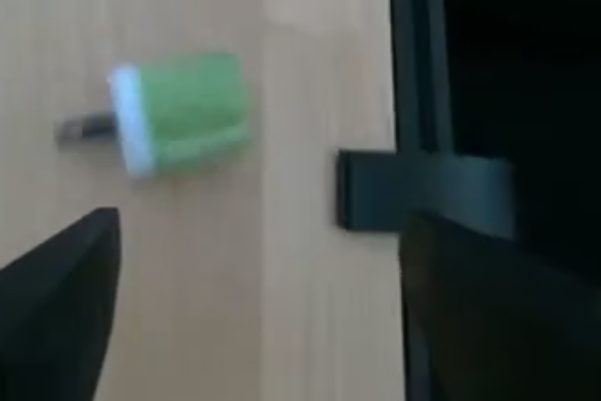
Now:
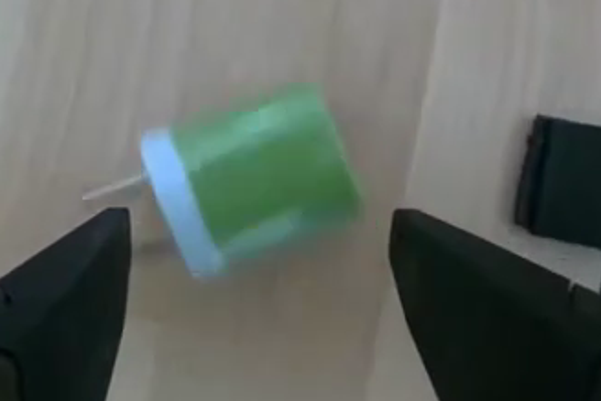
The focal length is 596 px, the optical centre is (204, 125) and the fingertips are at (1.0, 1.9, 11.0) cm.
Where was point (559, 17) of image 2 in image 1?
[342, 84]
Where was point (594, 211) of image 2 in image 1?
[385, 206]
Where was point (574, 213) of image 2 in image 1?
[375, 211]
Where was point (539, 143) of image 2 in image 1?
[344, 168]
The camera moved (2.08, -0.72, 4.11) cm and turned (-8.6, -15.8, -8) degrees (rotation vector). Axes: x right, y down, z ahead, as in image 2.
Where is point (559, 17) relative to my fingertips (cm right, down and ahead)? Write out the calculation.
In image 1: (342, 84)
Lens distortion: small, but there's too little parallax to triangulate reliably
Estimated depth ≈ 12.2 cm
Right of the camera = (x - centre x) * depth / focal length = (559 - 204) * 12.2 / 596 = 7.3 cm
Down from the camera = (y - centre y) * depth / focal length = (17 - 125) * 12.2 / 596 = -2.2 cm
From the fingertips = (right, down, depth) - fingertips = (7.3, -2.2, 12.2) - (1.0, 1.9, 11.0) = (6.3, -4.1, 1.2) cm
Would the fingertips close on that exact spot? no
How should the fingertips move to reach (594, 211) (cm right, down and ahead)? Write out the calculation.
In image 1: (385, 206)
Lens distortion: small
With the camera's turn undone = (385, 206) rotated by (8.6, 15.8, 8) degrees = (573, 160)
Shift in y = 160 - 211 = -51 px
Pixels from centre = 160 - 125 = 35 px
Depth = (focal length * move down - pixels from centre * move ahead) / shift = (596 * (-0.72) - 35 * 4.11) / (-51) = (-429.12 - 143.85) / (-51) = -572.97 / (-51) = 11.2 cm
Right of the camera = (x - centre x) * depth / focal length = (594 - 204) * 11.2 / 596 = 7.3 cm
Down from the camera = (y - centre y) * depth / focal length = (211 - 125) * 11.2 / 596 = 1.6 cm
From the fingertips = (right, down, depth) - fingertips = (7.3, 1.6, 11.2) - (1.0, 1.9, 11.0) = (6.3, -0.3, 0.2) cm
Would the fingertips close on that exact spot? no
